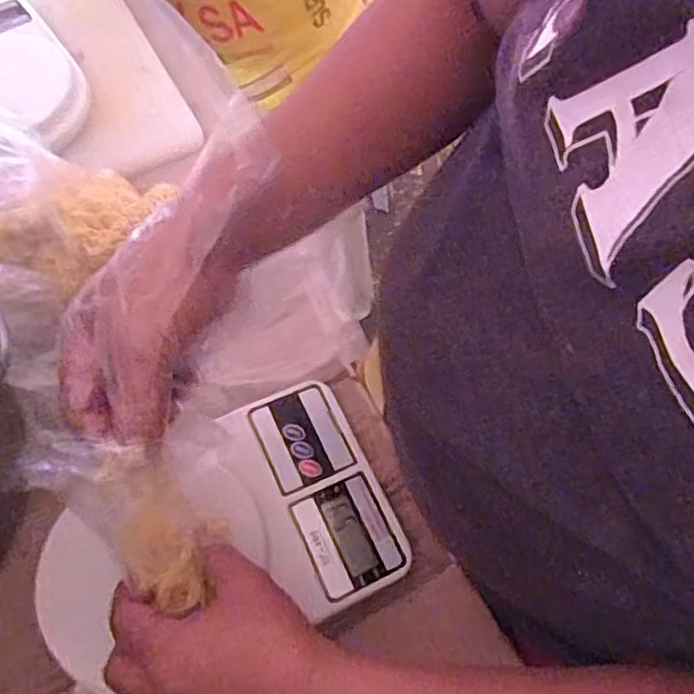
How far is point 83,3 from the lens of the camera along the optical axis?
0.629 meters

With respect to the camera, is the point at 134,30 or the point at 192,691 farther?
the point at 134,30

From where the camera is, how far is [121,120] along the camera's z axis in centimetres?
59.5

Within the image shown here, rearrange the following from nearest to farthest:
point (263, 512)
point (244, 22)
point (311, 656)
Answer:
point (311, 656)
point (263, 512)
point (244, 22)

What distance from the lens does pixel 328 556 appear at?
1.364ft

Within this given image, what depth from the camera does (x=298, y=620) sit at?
320 millimetres

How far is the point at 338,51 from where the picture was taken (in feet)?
1.019

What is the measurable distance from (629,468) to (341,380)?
308 millimetres

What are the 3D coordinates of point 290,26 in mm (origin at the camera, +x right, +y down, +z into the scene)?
(-71, -406, 788)

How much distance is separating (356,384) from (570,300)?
0.970ft

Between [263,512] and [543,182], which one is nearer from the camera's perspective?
[543,182]

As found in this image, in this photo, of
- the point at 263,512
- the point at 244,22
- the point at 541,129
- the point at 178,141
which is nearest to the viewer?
the point at 541,129

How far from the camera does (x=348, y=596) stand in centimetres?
40.4

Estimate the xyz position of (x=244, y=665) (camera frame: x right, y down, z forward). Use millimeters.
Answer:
(-46, 145, 299)

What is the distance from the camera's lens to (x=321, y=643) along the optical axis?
1.010ft

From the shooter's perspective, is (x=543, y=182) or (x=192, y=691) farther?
(x=192, y=691)

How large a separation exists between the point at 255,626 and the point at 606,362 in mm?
213

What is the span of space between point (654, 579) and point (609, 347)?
9.2 cm

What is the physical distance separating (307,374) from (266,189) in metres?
0.199

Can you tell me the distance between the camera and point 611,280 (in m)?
0.183

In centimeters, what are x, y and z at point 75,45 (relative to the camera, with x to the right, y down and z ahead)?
(-26.1, -29.2, 61.4)

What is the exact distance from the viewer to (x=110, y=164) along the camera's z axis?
1.869 ft

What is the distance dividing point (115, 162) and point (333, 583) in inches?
16.09
